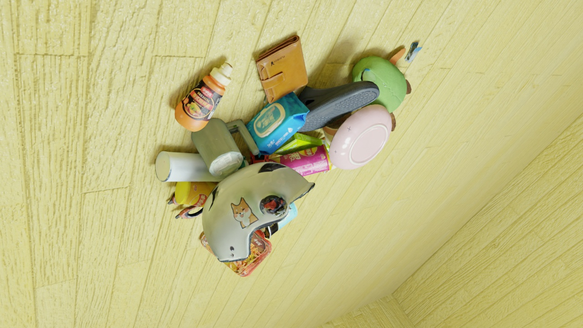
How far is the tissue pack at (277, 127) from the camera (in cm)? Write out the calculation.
Edges: (255, 143), (301, 101)
Real size across the view ~ 14.2 cm
Size in the image = sqrt((301 - 255)**2 + (143 - 101)**2) = 62 px
Focal length ~ 420 px
Distance = focal length * real size / size in the image = 420 * 14.2 / 62 = 96.2 cm
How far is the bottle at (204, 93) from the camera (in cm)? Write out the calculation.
Edges: (232, 68), (178, 123)
Real size across the view ~ 15.0 cm
Size in the image = sqrt((232 - 178)**2 + (123 - 68)**2) = 77 px
Distance = focal length * real size / size in the image = 420 * 15.0 / 77 = 81.8 cm
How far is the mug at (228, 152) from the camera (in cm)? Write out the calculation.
Edges: (210, 119), (238, 167)
Real size across the view ~ 12.3 cm
Size in the image = sqrt((238 - 210)**2 + (167 - 119)**2) = 56 px
Distance = focal length * real size / size in the image = 420 * 12.3 / 56 = 92.2 cm
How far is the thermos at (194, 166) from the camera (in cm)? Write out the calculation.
Edges: (156, 176), (225, 177)
Real size across the view ~ 16.0 cm
Size in the image = sqrt((225 - 156)**2 + (177 - 176)**2) = 69 px
Distance = focal length * real size / size in the image = 420 * 16.0 / 69 = 97.4 cm
